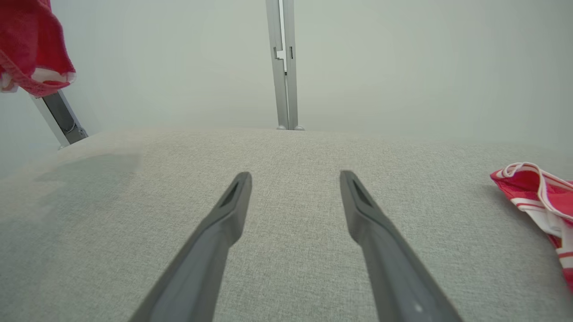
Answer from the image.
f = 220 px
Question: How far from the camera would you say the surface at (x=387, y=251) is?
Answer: 67mm

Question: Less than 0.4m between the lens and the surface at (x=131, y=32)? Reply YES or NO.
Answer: NO

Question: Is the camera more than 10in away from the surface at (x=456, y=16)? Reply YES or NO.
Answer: YES

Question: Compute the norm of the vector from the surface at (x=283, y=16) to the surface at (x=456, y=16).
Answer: 460mm

